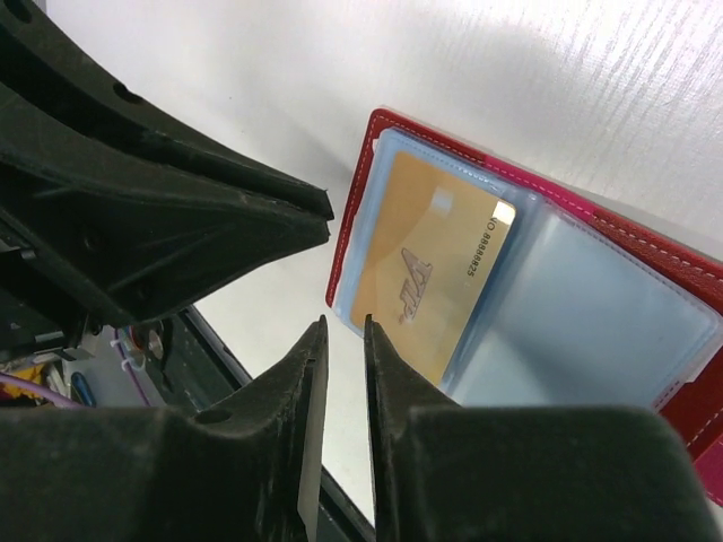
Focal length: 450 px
Input: For alignment with the red cover seen at (694, 411), is a left correction of the hand required?
Output: no
Input: I need to know whether the gold card seen at (443, 228) is less than 4cm from the hand's fingertips.
Output: no
Input: what depth is the red cover seen at (694, 411) at
(in centimeters) Number only.
Output: 12.8
